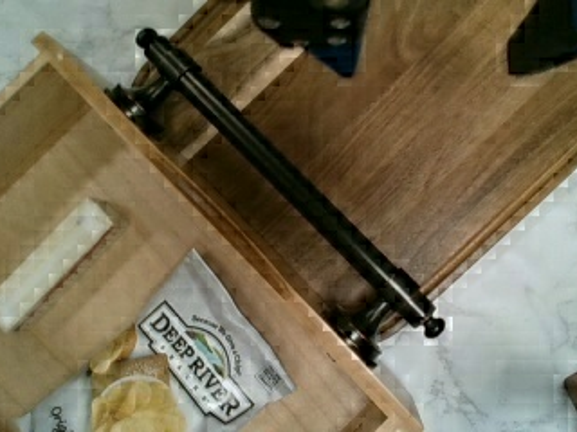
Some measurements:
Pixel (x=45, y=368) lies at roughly 460 mm from the camera.
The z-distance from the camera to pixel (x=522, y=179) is 435 mm.
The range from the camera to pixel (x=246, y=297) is 446 mm.
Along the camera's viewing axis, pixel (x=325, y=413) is 434 mm out.
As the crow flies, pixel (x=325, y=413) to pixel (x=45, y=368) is 225 mm.
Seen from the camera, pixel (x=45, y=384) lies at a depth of 458 mm.
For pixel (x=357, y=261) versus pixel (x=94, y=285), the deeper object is pixel (x=94, y=285).
